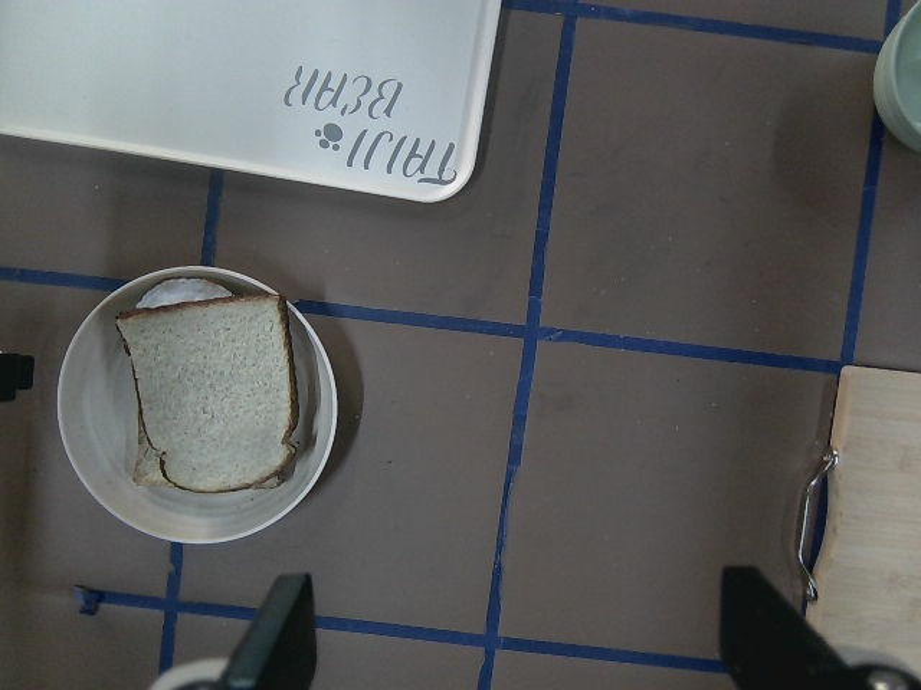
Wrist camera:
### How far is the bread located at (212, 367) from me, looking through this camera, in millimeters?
About 462 millimeters

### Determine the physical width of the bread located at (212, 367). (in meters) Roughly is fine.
About 0.11 meters

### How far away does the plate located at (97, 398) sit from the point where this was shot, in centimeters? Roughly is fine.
About 49 centimeters

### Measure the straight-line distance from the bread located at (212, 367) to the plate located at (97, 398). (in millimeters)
About 106 millimeters

